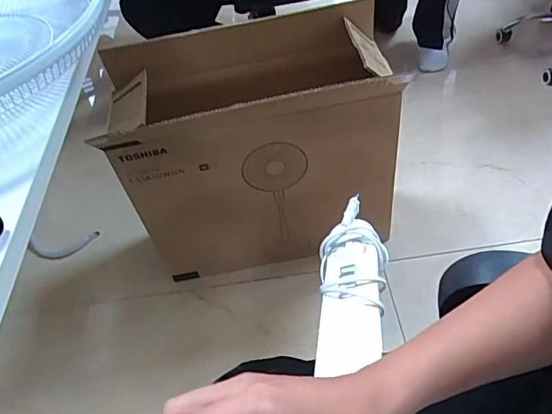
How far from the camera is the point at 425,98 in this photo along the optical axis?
4.965ft

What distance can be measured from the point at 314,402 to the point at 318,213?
2.794 feet

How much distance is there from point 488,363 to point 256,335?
0.867 meters

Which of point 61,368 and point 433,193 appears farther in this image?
point 433,193

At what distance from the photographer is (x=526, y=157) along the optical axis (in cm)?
136.7

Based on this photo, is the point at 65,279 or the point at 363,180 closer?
the point at 363,180

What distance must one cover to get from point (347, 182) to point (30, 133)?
69.4 cm

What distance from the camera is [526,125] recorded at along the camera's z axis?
56.73 inches

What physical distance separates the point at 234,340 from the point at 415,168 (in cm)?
71.7

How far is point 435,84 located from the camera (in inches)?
62.07

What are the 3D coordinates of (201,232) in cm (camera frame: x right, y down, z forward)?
(-17.6, 5.9, 108.8)

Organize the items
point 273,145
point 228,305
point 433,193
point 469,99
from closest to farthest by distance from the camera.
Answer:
point 273,145 < point 228,305 < point 433,193 < point 469,99

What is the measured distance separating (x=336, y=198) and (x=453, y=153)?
0.537 metres

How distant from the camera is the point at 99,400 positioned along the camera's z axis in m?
1.063

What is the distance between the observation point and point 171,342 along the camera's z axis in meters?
1.134

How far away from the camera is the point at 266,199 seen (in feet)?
3.482

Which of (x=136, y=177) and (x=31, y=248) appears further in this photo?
(x=31, y=248)

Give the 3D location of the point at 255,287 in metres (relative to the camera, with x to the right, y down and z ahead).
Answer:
(-0.054, 0.209, 1.213)

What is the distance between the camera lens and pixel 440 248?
121.2 cm

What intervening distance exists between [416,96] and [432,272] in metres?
0.611

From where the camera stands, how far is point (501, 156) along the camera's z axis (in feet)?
4.544

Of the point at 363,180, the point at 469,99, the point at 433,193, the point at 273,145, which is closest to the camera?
the point at 273,145

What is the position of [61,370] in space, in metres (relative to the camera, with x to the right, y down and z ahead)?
(-0.509, 0.386, 1.107)
